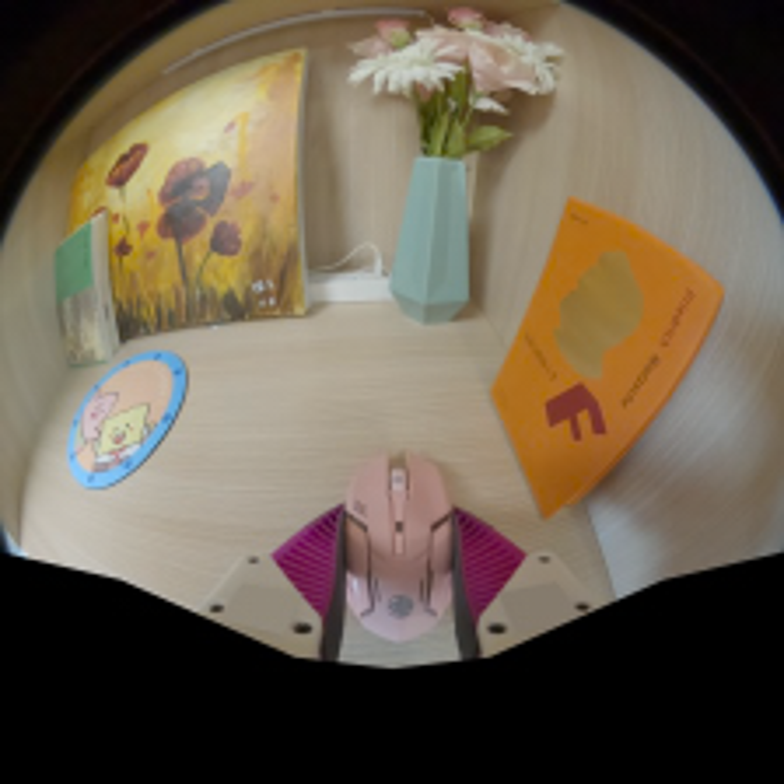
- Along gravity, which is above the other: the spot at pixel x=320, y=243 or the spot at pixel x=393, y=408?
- The spot at pixel x=320, y=243
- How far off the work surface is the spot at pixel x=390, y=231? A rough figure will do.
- 0.08m
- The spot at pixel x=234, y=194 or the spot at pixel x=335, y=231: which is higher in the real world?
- The spot at pixel x=234, y=194
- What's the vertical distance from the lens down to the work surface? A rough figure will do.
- 0.20m
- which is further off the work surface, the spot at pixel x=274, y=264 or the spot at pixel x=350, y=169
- The spot at pixel x=350, y=169
